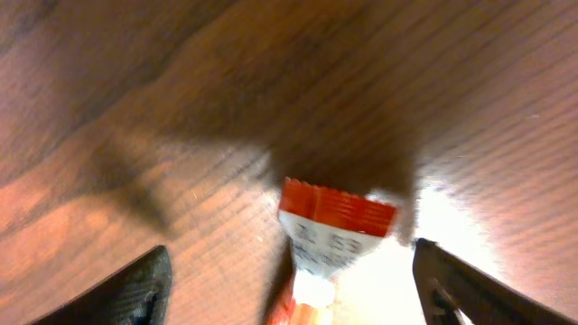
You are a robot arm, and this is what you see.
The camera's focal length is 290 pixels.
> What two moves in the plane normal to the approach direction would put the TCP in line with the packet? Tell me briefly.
Adjust 13 mm to the right and 25 mm up.
